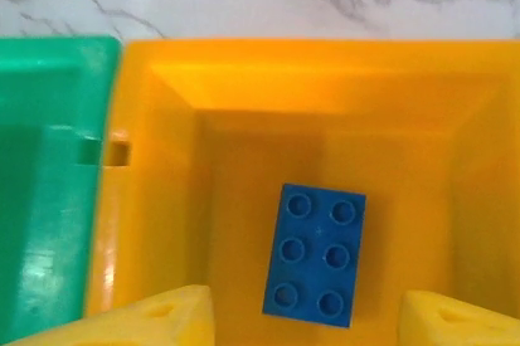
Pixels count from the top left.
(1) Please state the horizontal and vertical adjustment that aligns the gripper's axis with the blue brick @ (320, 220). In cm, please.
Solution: It's 0.4 centimeters to the right and 3.5 centimeters down.
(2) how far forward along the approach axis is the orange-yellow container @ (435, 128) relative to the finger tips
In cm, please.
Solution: About 10.8 centimeters.
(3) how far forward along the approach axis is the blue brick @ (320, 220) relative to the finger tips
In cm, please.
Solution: About 7.9 centimeters.
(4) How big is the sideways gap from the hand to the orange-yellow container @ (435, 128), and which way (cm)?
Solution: Estimate: 5.0 centimeters to the right.
